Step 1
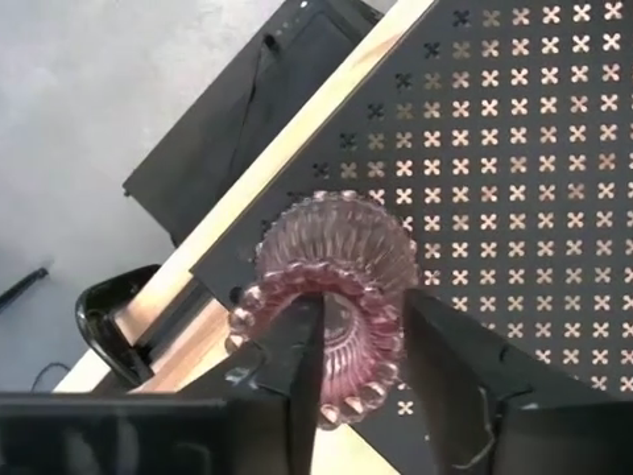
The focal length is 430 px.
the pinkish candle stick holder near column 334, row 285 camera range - 11.1 cm
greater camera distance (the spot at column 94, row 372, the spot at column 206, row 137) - the spot at column 206, row 137
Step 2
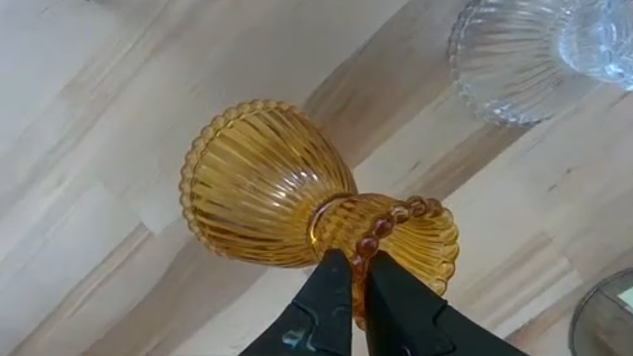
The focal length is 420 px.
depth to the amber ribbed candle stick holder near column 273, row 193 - 13.8 cm
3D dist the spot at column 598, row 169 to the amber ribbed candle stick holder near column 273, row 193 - 18.7 cm
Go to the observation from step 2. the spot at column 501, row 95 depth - 21.9 cm
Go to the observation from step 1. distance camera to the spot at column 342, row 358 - 11.6 cm
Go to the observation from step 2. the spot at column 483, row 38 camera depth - 21.4 cm
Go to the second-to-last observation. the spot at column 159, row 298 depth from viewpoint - 33.7 cm
